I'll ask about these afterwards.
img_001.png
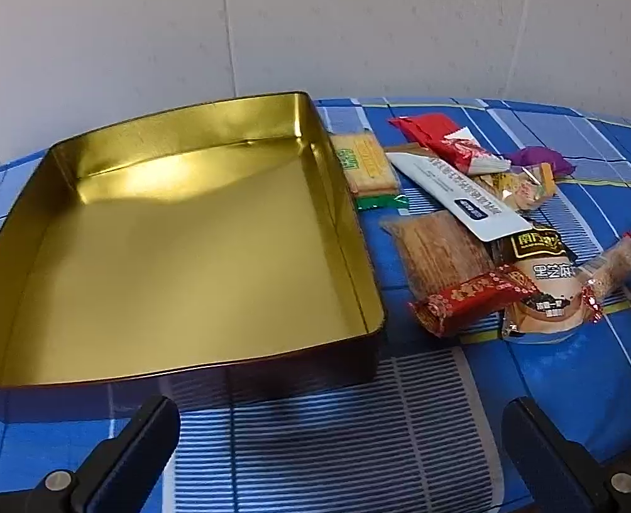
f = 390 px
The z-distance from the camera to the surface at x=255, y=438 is 19 centimeters.
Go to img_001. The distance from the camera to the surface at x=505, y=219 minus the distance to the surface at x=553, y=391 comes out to 5 centimeters.
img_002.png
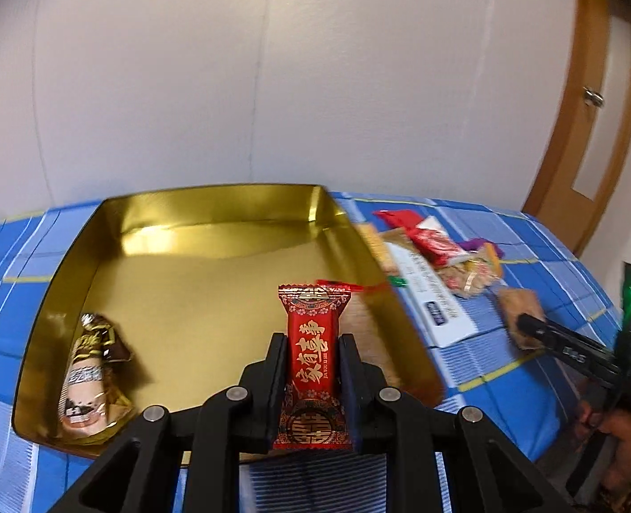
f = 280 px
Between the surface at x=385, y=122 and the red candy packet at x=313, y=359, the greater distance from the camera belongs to the surface at x=385, y=122.
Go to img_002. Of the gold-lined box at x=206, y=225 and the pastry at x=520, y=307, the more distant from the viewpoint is the gold-lined box.
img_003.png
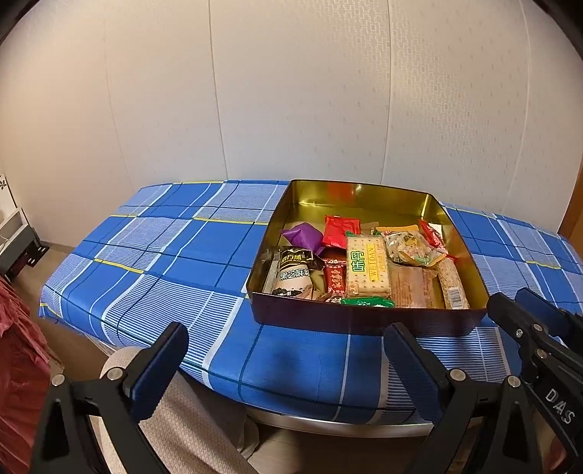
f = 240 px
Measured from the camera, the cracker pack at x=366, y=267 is 26 centimeters away.
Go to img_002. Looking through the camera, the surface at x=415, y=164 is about 49 centimeters away.
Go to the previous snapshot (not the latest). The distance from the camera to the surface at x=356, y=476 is 13 centimeters.
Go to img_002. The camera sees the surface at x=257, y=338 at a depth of 21 centimeters.
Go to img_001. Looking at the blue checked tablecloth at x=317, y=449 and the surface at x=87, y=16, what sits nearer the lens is the blue checked tablecloth at x=317, y=449.
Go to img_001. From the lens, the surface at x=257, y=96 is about 35 centimeters away.
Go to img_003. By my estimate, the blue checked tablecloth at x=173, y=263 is 33 centimeters from the camera.
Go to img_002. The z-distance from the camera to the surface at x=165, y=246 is 28 centimeters.
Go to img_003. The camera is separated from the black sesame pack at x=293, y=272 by 26 centimeters.
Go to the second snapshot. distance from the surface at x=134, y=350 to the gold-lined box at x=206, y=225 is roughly 18 centimeters
